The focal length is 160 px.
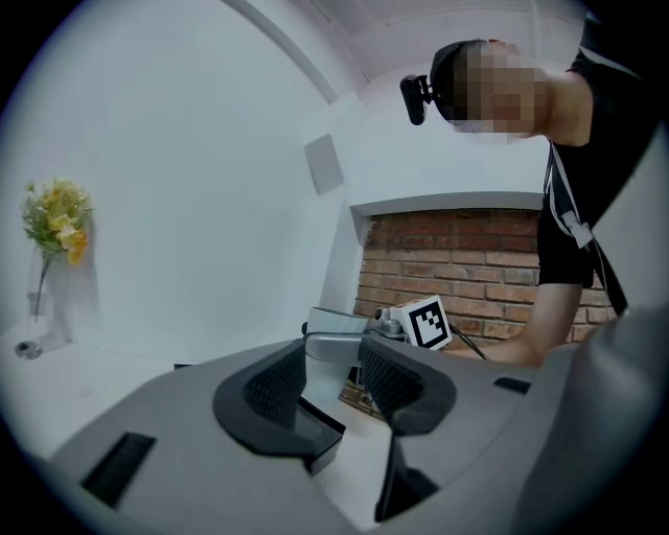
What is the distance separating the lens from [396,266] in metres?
0.594

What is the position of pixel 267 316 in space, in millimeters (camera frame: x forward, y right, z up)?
(510, -234, -174)

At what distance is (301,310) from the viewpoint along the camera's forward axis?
528 millimetres

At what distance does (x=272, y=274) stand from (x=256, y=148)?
44.3 cm

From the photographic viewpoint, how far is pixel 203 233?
1.137 feet

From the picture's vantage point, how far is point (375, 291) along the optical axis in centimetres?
61.2

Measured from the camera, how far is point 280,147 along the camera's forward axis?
0.506 meters

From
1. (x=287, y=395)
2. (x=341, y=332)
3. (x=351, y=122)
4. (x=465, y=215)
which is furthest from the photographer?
(x=351, y=122)

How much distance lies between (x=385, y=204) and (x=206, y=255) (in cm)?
61.5

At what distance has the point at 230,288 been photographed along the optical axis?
0.417 meters

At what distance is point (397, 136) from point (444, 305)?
76.4 centimetres

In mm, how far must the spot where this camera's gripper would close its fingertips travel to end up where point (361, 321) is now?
88

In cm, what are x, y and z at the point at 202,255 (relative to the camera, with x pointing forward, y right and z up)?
(34.9, -35.3, 2.9)

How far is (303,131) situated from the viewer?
57.9cm

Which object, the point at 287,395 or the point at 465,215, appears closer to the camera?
the point at 287,395

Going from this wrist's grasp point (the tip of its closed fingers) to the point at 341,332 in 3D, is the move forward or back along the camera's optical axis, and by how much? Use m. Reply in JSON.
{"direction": "forward", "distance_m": 0.072}

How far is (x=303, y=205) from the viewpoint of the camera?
2.047 feet

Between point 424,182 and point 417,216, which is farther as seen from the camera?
point 417,216

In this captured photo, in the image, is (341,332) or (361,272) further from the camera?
(361,272)

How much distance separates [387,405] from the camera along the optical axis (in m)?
0.066

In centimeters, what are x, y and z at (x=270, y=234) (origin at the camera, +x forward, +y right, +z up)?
(51.6, -22.1, 10.9)

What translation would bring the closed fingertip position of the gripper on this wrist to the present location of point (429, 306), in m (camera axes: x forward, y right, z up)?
(0.068, 0.111, 0.002)

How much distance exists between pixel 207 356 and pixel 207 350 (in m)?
0.020

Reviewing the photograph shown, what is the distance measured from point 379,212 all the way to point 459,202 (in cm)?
30.6

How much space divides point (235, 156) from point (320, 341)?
560mm

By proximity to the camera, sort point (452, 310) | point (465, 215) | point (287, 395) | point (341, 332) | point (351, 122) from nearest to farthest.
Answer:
point (287, 395) → point (341, 332) → point (452, 310) → point (465, 215) → point (351, 122)

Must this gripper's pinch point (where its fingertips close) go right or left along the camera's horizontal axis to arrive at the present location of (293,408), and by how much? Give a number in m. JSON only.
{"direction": "left", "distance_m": 0.032}
